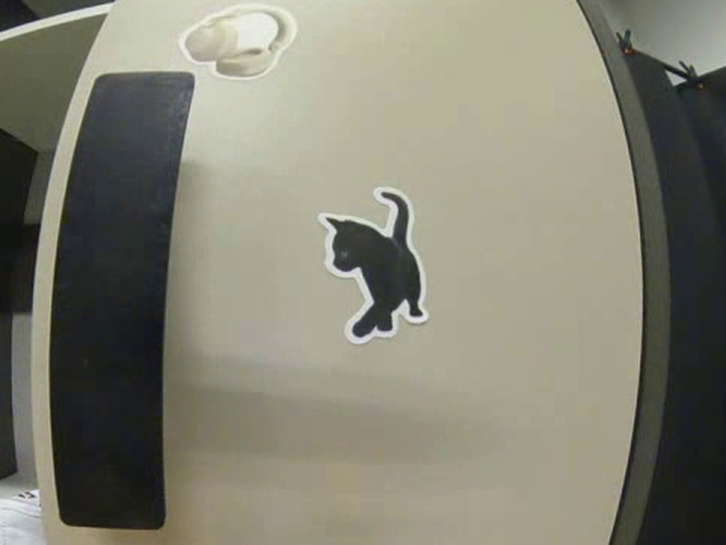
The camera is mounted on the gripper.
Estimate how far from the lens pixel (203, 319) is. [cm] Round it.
15 cm

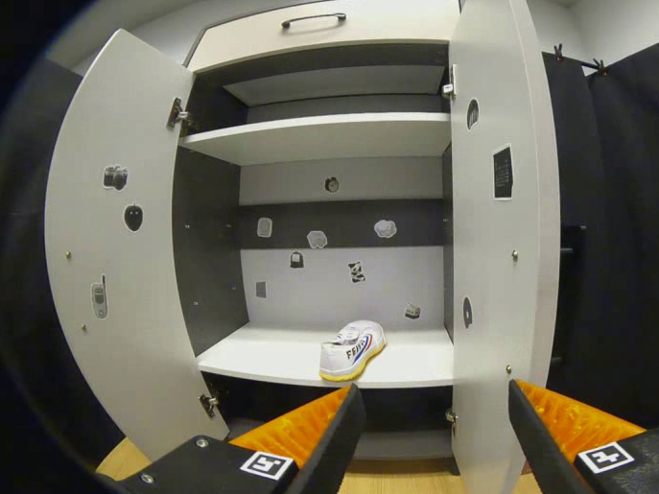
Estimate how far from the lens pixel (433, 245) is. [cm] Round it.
67 cm

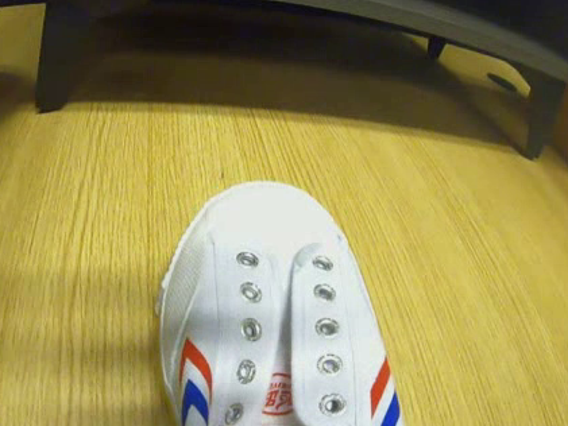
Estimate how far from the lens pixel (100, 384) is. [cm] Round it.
16 cm

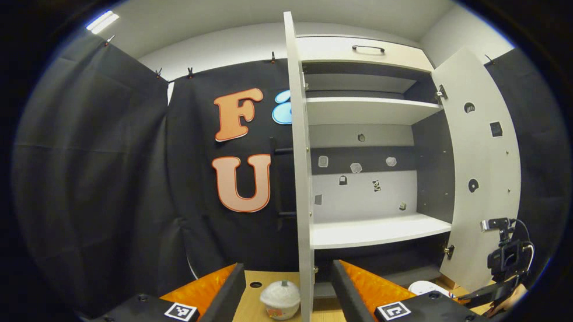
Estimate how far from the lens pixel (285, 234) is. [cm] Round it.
80 cm

